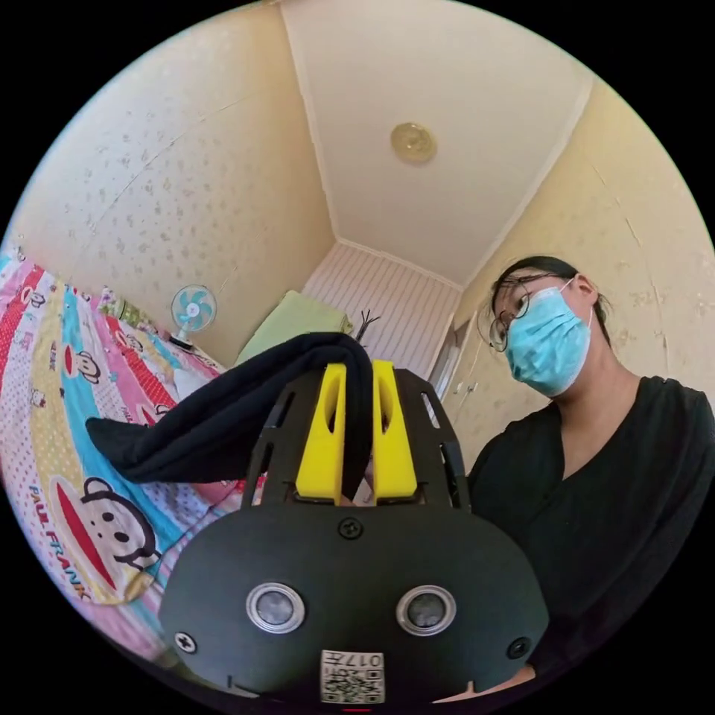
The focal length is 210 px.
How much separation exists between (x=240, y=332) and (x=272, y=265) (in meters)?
0.955

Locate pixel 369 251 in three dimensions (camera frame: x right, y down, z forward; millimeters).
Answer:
(151, -2002, 3355)

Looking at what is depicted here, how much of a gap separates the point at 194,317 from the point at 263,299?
4.021 feet

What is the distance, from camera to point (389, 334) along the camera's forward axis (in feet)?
9.947

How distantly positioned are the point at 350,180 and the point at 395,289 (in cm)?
174.0

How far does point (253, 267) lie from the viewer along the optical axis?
6.970ft

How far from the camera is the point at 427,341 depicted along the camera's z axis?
2978mm

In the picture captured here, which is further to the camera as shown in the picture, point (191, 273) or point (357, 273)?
point (357, 273)

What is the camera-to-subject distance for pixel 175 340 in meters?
1.346

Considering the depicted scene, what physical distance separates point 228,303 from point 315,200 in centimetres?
186.6

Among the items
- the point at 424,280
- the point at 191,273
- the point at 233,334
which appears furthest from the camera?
the point at 424,280

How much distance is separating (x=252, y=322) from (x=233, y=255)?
963 millimetres

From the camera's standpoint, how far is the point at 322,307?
2858 mm

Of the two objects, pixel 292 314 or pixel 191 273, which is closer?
pixel 191 273

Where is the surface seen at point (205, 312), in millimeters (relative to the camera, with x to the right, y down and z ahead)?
(-1329, -458, 1467)

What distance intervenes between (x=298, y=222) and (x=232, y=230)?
106.3cm

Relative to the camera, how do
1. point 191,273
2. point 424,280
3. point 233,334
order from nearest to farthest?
point 191,273
point 233,334
point 424,280

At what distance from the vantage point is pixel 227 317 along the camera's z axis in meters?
2.094

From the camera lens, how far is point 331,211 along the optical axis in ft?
9.181

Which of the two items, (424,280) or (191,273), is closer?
(191,273)

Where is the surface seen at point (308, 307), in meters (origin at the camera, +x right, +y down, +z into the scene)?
(-0.737, -0.829, 2.836)

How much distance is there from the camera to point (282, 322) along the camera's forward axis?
8.902ft

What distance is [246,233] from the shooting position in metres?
1.766
